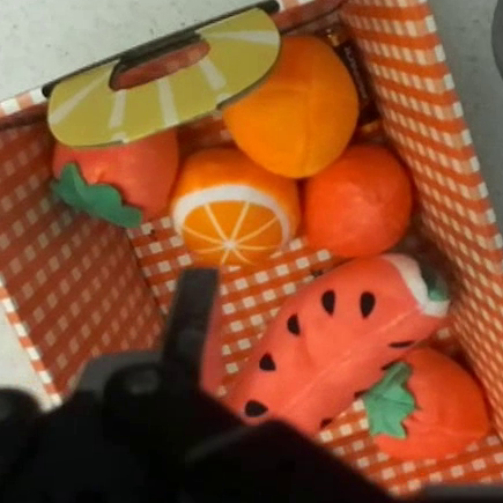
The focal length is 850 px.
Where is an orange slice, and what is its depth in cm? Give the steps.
Position in the image: (234, 207)
Edges: (170, 206), (298, 206)
Span in pixels = 298 - 170 = 128 px
True span ≈ 5.4 cm
Depth = focal length * true span / span in pixels = 850 * 5.4 / 128 = 35.9 cm
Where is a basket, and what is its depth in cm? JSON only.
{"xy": [79, 274], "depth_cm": 35.3}
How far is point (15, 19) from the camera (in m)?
0.377
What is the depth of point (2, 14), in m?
0.376
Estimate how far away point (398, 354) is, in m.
0.375
